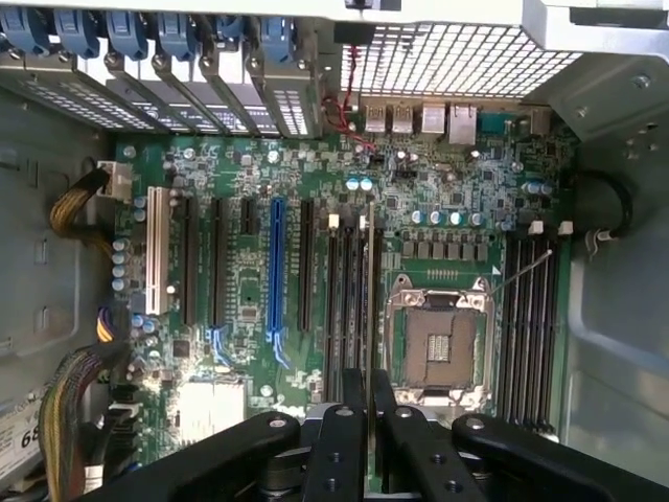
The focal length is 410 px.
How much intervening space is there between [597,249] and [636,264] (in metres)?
0.034

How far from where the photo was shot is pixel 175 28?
15.9 centimetres

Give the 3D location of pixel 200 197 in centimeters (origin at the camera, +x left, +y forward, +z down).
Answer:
(9.3, 28.7, -4.1)

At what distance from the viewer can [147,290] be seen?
0.274 metres

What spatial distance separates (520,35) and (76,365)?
260mm

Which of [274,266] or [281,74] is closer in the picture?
[281,74]

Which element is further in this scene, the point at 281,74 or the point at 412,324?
the point at 412,324

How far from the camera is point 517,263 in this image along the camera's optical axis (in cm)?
28.8

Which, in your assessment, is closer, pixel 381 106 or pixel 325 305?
pixel 381 106

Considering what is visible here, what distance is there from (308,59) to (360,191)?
12.3 centimetres

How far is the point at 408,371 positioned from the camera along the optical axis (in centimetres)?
29.0

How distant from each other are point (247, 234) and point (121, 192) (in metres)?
0.087

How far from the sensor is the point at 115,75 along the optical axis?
0.182 meters

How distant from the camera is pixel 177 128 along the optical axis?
26.9cm

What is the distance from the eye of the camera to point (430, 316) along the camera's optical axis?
0.289 metres

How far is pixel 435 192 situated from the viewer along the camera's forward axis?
28.7cm

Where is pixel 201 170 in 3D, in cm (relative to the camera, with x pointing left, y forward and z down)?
(9.2, 28.6, -5.9)

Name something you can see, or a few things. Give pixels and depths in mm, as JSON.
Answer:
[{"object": "processor socket", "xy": [438, 339], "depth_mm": 291}]
